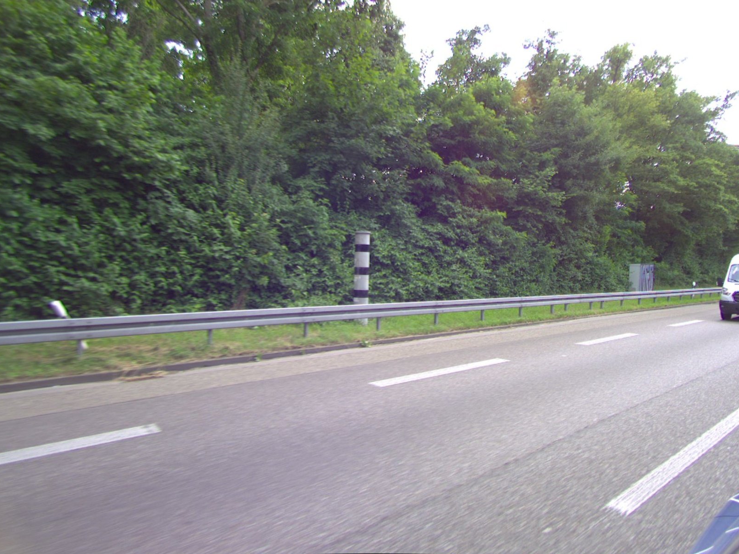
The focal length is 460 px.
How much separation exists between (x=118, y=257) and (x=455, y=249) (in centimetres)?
1104

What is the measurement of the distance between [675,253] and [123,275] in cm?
3689

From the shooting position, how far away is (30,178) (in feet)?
31.0

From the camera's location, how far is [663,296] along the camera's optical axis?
24.9 meters

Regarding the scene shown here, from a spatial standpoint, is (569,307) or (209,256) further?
(569,307)

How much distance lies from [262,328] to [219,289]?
5.54 feet

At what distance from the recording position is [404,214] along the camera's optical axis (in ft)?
51.1

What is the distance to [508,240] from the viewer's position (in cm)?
1873

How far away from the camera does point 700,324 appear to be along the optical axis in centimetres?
1402

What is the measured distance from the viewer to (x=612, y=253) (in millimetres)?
26020

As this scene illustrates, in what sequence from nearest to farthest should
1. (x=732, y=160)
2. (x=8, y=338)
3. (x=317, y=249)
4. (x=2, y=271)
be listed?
(x=8, y=338) → (x=2, y=271) → (x=317, y=249) → (x=732, y=160)

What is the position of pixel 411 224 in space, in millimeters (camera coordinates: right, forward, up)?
(1455, 15668, 1726)

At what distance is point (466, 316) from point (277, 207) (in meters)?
6.13

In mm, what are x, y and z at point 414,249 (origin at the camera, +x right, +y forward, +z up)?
(1521, 15498, 892)

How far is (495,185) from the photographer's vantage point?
18827 mm

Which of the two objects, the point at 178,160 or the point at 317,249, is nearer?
the point at 178,160

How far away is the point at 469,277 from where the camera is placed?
16338mm

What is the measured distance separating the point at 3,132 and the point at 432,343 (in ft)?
30.4

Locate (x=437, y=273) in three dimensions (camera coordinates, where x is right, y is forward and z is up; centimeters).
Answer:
(236, 1584, 10)

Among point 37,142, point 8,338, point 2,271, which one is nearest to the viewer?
point 8,338

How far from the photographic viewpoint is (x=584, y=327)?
513 inches

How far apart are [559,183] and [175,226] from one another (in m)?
19.2

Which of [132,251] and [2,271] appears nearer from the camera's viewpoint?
[2,271]
